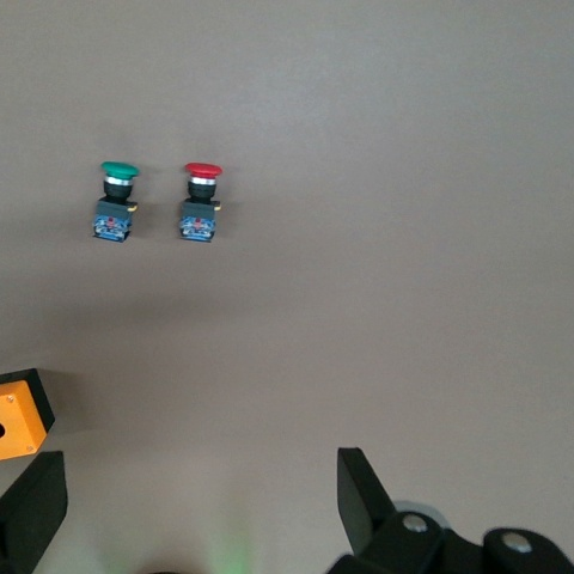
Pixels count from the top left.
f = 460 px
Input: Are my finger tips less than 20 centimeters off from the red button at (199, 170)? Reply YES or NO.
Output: NO
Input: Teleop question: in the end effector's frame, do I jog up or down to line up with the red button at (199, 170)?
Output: up
